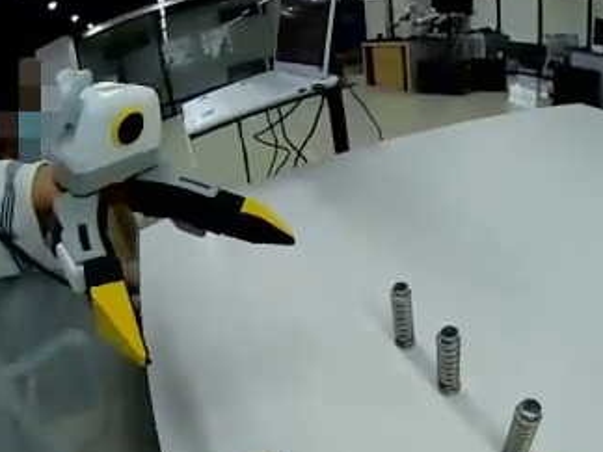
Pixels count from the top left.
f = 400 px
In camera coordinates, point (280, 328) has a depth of 35 cm.
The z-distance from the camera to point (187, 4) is 528 cm.
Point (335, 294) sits 38 cm from the camera.
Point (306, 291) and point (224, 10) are 620 cm apart.
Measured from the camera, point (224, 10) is 540 cm away.
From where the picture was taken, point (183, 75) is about 560 cm away.
